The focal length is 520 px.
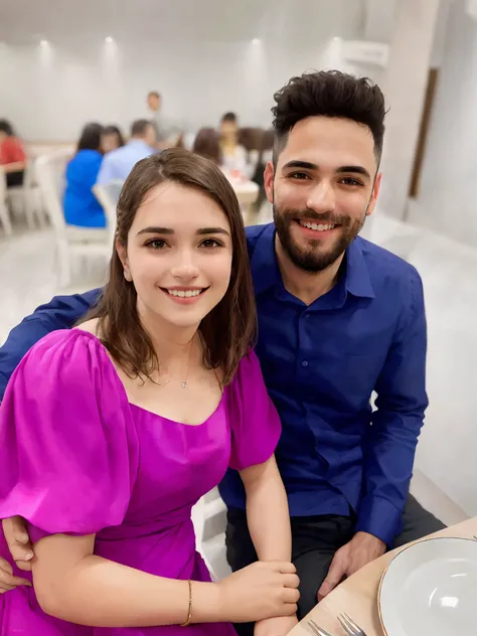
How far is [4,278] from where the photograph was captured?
2586 millimetres

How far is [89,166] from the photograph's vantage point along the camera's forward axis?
241cm

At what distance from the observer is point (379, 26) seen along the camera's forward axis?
2318mm

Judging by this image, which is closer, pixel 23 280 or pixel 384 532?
pixel 384 532

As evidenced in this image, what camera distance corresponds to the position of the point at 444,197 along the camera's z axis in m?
2.03

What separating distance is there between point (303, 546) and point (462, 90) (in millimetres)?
1669

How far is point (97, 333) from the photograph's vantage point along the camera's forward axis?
2.93 feet

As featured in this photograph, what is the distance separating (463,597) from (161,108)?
6.99 feet

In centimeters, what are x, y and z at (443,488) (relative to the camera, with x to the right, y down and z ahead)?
(80, 67, 206)

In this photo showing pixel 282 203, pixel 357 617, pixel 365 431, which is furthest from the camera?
pixel 365 431

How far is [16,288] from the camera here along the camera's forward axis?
2.66 metres

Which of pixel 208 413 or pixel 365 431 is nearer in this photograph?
pixel 208 413

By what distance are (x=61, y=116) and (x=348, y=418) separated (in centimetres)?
177

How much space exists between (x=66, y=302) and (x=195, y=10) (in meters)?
1.61

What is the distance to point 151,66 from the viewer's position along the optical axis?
7.27 feet

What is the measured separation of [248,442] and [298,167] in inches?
22.6

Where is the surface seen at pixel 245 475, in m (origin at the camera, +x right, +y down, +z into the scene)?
(0.01, 0.33, 1.11)

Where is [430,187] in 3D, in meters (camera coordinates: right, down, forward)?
(0.77, -0.52, 2.11)

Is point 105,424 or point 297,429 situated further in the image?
point 297,429

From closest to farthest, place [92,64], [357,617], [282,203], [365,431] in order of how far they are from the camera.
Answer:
1. [357,617]
2. [282,203]
3. [365,431]
4. [92,64]

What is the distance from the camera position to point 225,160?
2367mm

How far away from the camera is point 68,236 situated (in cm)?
262

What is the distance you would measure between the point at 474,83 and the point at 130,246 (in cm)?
159
